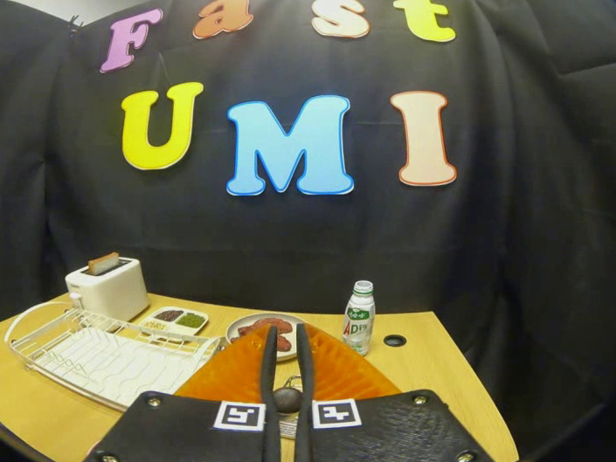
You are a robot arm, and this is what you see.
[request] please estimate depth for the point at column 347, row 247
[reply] 75.5 centimetres
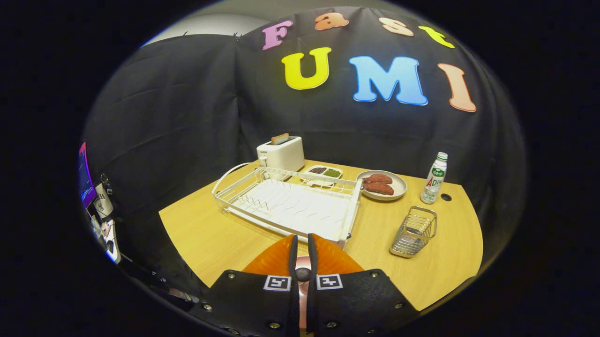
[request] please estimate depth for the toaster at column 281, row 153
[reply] 57.2 centimetres
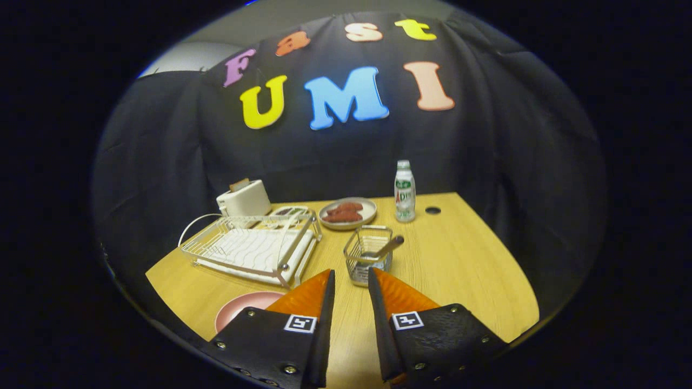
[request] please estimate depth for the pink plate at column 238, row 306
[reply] 23.6 centimetres
